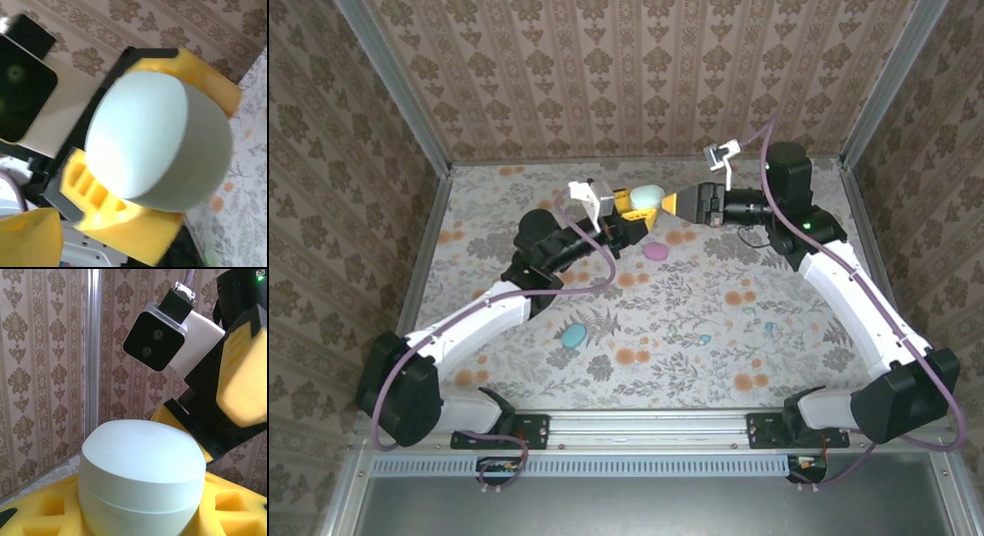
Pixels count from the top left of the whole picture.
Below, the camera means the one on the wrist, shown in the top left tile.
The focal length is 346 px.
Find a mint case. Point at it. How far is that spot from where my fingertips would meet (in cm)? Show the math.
Where the fingertips would meet: pixel (174, 222), depth ≈ 9.3 cm
Mint case: pixel (159, 140), depth ≈ 10.1 cm
Forward = object depth - fingertip depth = 10.1 - 9.3 = 0.8 cm
Right of the fingertips ≈ -0.4 cm
Down from the fingertips ≈ -2.1 cm
Total distance = √(forward² + right² + down²) = √(0.8² + (-0.4)² + (-2.1)²) = 2.3 cm
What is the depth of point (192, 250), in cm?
61.6
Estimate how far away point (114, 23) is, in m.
0.726
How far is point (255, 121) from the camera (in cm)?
66.1
